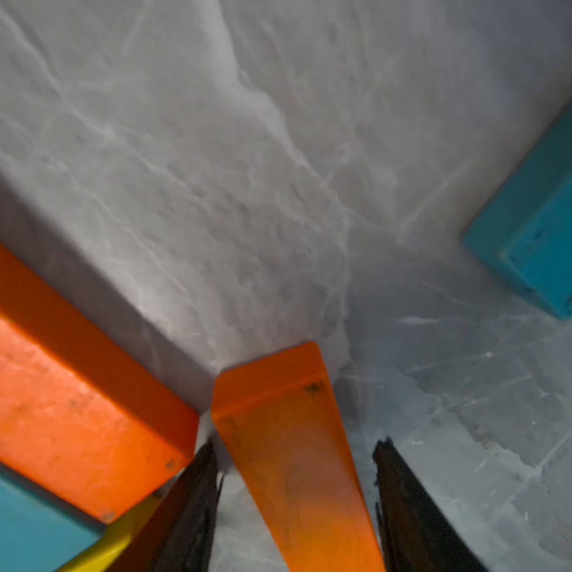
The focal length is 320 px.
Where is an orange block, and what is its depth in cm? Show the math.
Location: (277, 422)
Endpoints: (249, 489), (351, 455)
Size in pixels = √((351 − 249)² + (489 − 455)²) = 108 px
Physical size ≈ 2.8 cm
Distance = focal length × physical size ÷ size in pixels = 320 × 2.8 ÷ 108 = 8.3 cm
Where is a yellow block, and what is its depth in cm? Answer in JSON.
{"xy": [99, 555], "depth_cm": 9.0}
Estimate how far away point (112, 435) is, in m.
0.076
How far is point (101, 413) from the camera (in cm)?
7.3
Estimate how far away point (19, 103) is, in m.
0.061
